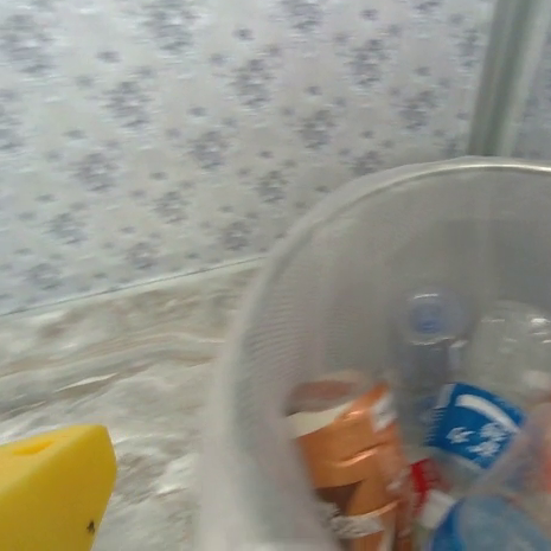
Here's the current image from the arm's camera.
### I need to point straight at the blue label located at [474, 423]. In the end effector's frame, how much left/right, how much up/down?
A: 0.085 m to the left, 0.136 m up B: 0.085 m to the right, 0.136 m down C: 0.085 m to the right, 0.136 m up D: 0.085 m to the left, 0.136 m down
B: 0.085 m to the right, 0.136 m down

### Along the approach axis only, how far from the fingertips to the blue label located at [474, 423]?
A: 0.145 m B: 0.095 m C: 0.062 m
A: 0.145 m

